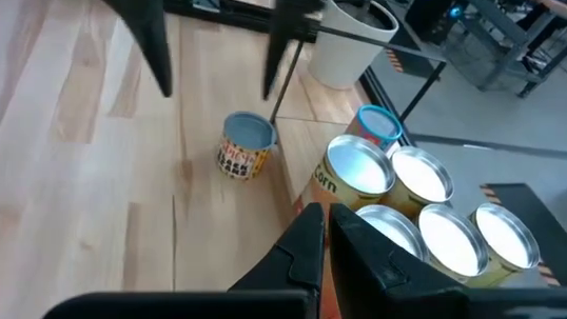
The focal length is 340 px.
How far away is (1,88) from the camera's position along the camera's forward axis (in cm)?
40.8

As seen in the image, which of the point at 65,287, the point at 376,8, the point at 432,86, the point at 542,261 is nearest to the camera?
the point at 65,287

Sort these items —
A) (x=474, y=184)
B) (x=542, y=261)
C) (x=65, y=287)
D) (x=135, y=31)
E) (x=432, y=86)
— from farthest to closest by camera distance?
(x=432, y=86) > (x=474, y=184) > (x=542, y=261) > (x=65, y=287) > (x=135, y=31)

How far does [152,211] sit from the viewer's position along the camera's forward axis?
14.43 inches

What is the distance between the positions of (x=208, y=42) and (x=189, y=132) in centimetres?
23.0

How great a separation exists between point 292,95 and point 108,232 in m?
0.358

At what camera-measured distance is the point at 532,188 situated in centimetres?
220.3

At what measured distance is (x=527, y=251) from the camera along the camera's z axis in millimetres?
302

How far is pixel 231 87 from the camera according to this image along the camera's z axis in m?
0.546

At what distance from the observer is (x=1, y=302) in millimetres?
277

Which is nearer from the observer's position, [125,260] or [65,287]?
[65,287]

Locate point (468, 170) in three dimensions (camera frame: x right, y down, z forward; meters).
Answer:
(1.178, 0.067, 2.122)

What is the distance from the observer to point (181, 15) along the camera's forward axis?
0.641 m

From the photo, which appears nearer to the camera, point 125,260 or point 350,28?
point 125,260

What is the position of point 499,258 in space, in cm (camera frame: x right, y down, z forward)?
(18.6, 8.5, 28.4)

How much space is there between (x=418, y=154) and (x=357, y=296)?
0.299 m

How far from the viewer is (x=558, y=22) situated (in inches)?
111.70

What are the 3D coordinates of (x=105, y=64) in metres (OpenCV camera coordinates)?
(-0.248, -0.133, 0.490)

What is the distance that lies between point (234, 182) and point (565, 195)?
108.45 inches

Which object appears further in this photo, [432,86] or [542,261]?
[432,86]

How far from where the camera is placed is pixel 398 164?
323 mm

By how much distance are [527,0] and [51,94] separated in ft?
12.212

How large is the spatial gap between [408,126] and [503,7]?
79.06 inches
